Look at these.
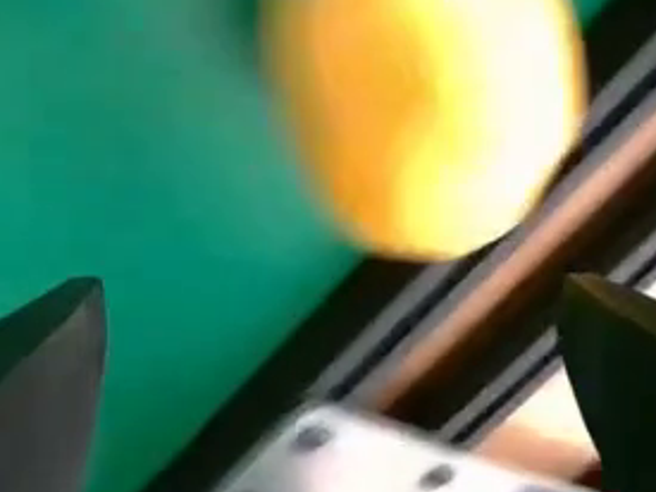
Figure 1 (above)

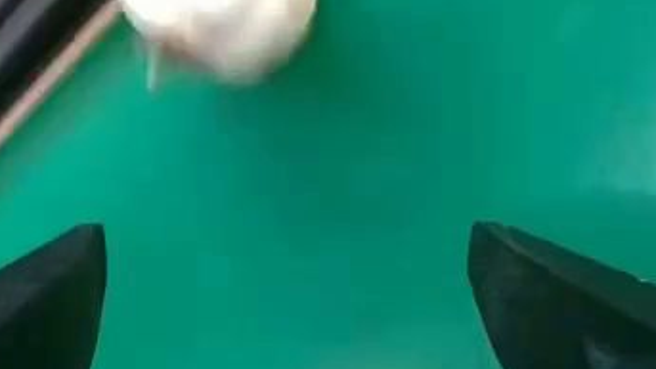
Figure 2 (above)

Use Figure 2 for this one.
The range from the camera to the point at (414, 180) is 15.1 centimetres.
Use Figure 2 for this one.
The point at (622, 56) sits 13.7 centimetres from the camera.
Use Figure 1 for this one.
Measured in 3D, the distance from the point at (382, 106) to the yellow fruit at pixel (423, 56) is 1.1 centimetres.
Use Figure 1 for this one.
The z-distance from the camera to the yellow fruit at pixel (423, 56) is 13.3 centimetres.
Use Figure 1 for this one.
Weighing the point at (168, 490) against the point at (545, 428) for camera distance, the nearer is the point at (168, 490).
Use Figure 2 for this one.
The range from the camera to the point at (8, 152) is 18.8 centimetres.
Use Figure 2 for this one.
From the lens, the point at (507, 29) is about 14.3 centimetres away.
